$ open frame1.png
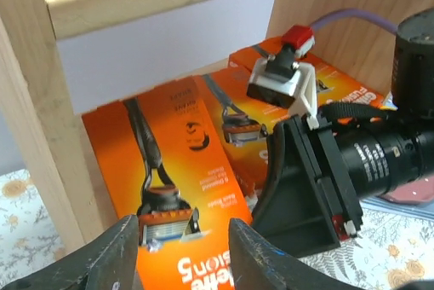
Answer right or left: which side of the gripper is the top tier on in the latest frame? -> left
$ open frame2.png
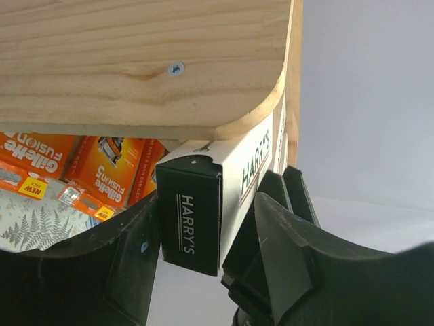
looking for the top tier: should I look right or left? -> left
